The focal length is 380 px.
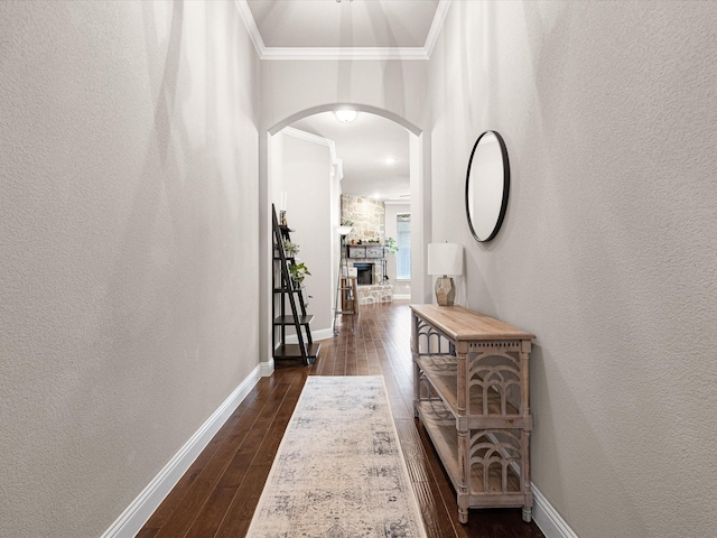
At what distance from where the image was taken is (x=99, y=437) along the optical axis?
1236 millimetres

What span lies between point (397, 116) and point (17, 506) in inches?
137

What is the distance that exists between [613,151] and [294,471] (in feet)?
6.14

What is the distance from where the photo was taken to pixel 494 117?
195 centimetres

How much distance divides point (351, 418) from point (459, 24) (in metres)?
2.72

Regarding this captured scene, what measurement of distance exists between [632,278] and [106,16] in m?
1.83

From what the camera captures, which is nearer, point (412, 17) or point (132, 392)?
point (132, 392)

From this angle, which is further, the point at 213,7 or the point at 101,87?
the point at 213,7

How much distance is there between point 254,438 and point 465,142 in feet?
7.41

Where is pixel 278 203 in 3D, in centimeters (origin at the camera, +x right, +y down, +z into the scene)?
(-103, -84, 485)

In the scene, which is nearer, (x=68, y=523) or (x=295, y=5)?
(x=68, y=523)

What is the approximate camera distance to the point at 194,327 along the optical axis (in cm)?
202

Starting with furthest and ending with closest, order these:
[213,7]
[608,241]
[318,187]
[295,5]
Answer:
[318,187]
[295,5]
[213,7]
[608,241]

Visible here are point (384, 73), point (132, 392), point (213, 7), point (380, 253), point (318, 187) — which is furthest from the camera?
point (380, 253)

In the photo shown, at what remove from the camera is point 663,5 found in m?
0.89

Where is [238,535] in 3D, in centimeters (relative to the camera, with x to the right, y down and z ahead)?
(-46, 101, 144)

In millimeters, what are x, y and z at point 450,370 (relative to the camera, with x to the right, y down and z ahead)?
(538, 590, 2195)

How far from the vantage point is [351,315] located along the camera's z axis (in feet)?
25.4

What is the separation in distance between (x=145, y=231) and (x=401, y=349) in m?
3.57

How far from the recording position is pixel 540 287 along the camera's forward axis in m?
1.48

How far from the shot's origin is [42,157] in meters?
1.01

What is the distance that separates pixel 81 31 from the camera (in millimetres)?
1164

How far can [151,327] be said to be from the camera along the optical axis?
1572 mm
